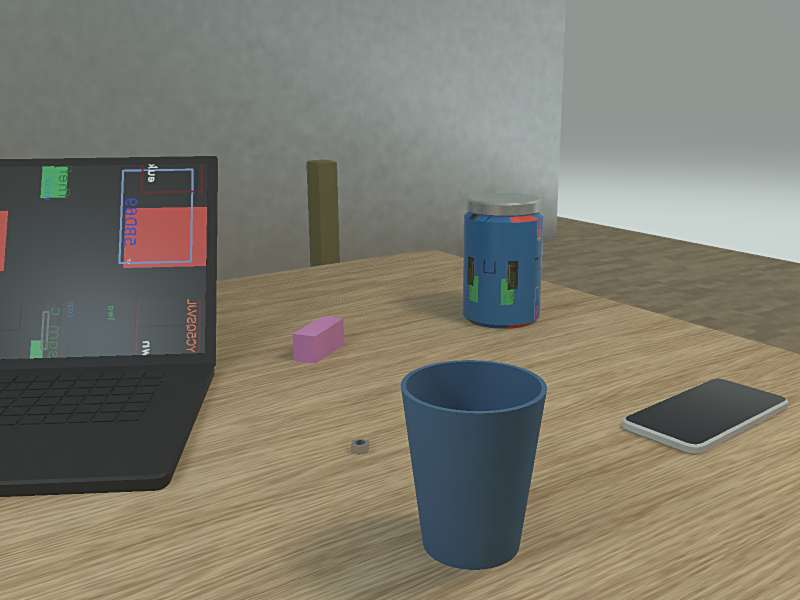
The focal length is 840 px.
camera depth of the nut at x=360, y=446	63 cm
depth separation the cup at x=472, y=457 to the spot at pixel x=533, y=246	45 cm
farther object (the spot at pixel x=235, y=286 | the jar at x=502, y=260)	The spot at pixel x=235, y=286
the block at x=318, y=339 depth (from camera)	82 cm
